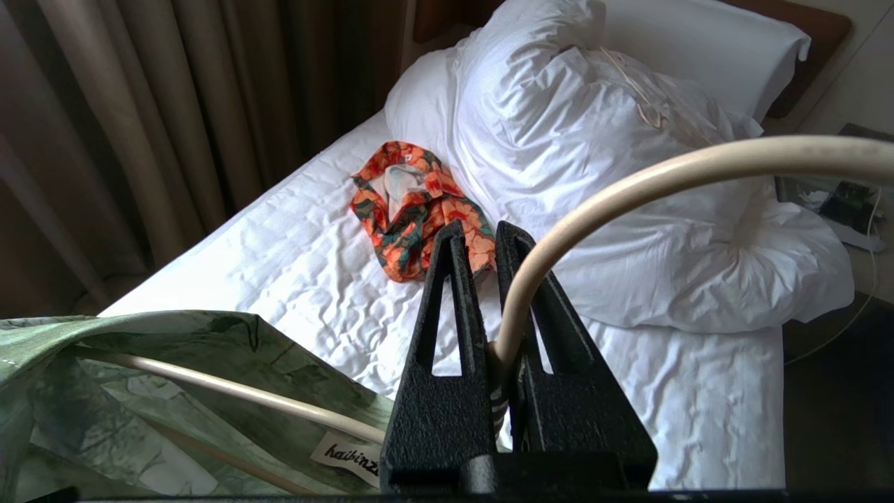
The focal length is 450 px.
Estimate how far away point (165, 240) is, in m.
1.56
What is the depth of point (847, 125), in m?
1.35
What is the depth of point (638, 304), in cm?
87.4
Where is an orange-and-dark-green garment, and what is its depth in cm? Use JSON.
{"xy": [412, 210], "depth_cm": 93.6}
